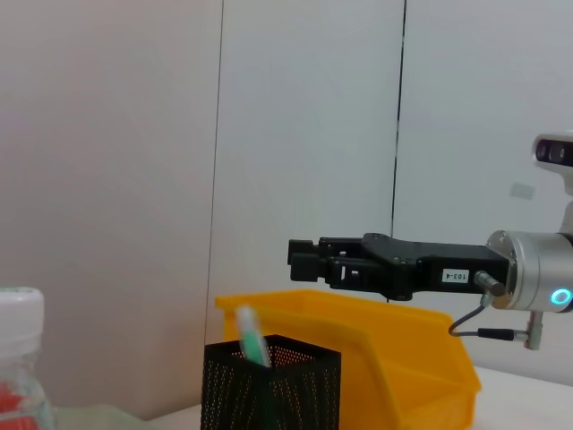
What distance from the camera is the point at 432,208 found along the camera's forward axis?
86.3 cm

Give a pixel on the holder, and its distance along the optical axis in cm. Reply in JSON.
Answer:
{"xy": [269, 388], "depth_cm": 34.0}

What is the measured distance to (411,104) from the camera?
34.95 inches

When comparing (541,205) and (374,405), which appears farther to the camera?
(541,205)

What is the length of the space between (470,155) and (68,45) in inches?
23.52

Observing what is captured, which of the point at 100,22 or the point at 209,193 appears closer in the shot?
the point at 100,22

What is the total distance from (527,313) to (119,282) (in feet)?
1.865

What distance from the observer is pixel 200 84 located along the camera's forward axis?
57.9 cm

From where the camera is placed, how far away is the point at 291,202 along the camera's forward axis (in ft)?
2.312

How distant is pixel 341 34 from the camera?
30.31 inches

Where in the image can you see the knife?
(252, 336)

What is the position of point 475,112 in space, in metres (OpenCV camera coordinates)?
(0.295, -0.158, 0.831)

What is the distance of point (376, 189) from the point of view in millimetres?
863

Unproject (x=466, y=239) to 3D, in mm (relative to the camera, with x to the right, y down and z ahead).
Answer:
(283, 35, 833)

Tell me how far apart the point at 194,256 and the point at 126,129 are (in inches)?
6.01

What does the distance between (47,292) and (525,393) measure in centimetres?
56.3

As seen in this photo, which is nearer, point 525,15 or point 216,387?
point 216,387

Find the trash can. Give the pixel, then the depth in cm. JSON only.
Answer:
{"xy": [403, 359], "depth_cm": 53.4}

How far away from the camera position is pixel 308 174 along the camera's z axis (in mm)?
728

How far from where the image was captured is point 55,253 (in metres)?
0.466
